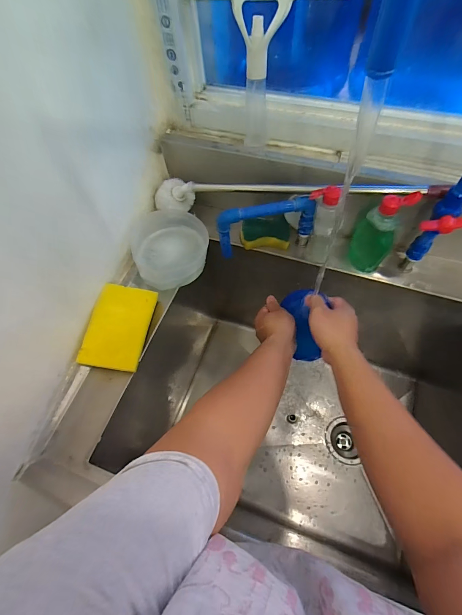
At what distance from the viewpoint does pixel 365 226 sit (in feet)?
1.726

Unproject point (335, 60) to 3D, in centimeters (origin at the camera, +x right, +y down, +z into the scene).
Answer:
(21.5, -51.1, 62.7)

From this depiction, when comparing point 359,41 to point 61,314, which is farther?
point 359,41

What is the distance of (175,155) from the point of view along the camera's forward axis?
60.8 cm

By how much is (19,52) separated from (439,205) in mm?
572

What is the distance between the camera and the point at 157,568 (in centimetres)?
16.7

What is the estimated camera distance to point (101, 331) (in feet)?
1.656

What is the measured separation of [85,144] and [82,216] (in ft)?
0.334

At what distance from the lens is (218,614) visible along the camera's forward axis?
0.164 meters

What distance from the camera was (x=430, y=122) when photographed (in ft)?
1.714

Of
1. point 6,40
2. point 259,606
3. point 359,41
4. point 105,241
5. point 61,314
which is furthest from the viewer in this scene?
point 359,41

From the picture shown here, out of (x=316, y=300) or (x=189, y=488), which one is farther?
(x=316, y=300)

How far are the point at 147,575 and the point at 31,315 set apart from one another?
13.87 inches

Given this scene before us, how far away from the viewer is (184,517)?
19.8cm

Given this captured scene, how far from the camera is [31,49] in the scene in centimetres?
34.4

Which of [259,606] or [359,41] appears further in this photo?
[359,41]

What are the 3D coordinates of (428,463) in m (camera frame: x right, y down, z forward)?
(0.182, 0.143, 0.279)

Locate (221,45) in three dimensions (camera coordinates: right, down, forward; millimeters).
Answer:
(-20, -562, 651)

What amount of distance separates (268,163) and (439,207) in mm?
284

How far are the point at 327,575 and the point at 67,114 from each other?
0.581m

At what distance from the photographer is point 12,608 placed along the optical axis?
13.0cm

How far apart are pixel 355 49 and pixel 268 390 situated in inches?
27.24

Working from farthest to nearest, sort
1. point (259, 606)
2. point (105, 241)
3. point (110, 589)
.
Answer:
1. point (105, 241)
2. point (259, 606)
3. point (110, 589)
